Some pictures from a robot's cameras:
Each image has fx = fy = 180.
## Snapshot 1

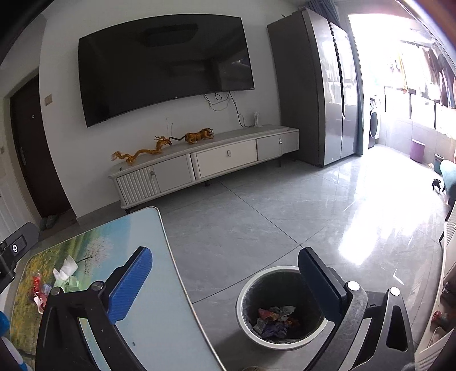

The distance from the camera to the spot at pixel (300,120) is 5.3 ft.
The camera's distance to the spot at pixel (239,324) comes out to 1.1 ft.
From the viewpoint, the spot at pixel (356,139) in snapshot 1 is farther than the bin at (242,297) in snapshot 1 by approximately 4.5 ft.
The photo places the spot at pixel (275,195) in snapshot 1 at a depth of 4.3 ft.
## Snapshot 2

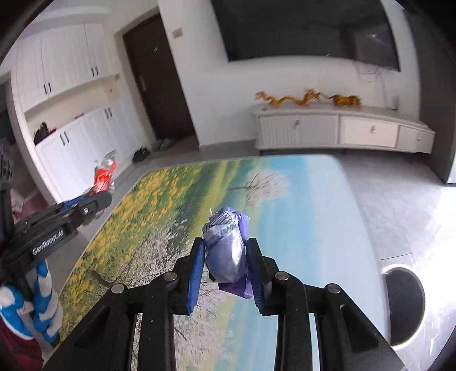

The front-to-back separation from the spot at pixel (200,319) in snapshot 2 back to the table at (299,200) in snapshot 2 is 0.4 ft.
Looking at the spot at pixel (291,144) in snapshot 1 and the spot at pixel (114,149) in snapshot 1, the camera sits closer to the spot at pixel (114,149) in snapshot 1.
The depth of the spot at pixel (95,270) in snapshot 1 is 0.9 ft.
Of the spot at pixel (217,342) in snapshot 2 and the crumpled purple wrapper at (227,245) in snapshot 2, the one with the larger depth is the spot at pixel (217,342) in snapshot 2.
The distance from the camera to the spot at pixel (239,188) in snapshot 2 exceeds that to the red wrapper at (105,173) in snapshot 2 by 0.6 ft.
